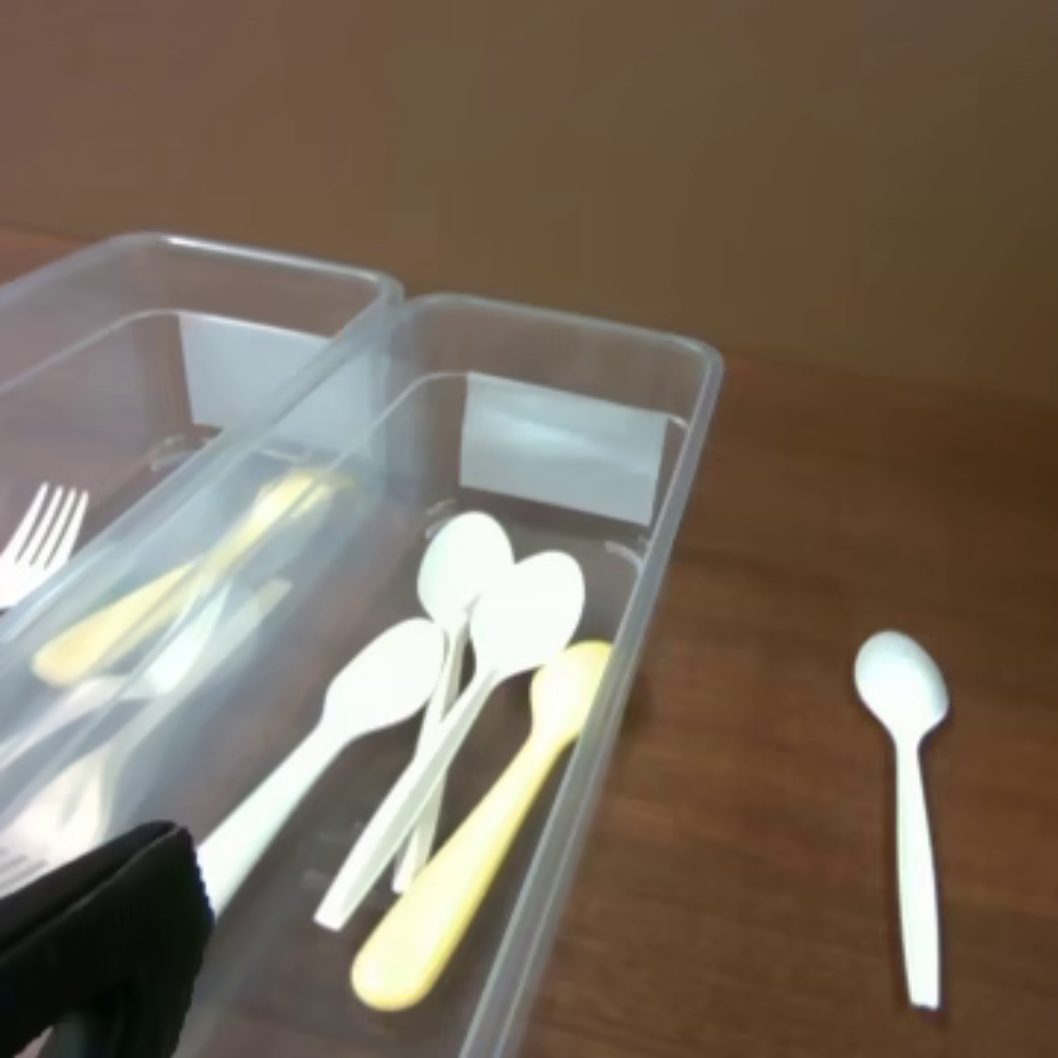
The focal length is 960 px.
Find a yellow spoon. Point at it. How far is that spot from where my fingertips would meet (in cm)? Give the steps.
Where the fingertips would meet: at (662, 875), depth ≈ 9.5 cm
Yellow spoon: at (121, 621), depth ≈ 31.5 cm
Forward = object depth − fingertip depth = 31.5 − 9.5 = 22.0 cm
Right of the fingertips ≈ -18.0 cm
Down from the fingertips ≈ -0.3 cm
Total distance = √(forward² + right² + down²) = √(22.0² + (-18.0)² + (-0.3)²) = 28.4 cm
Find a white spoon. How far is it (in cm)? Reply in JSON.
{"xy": [897, 677], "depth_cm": 37.9}
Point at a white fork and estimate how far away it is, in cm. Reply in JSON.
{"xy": [42, 542], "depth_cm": 38.2}
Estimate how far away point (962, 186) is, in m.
0.557
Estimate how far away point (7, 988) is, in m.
0.067
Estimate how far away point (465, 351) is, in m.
0.401
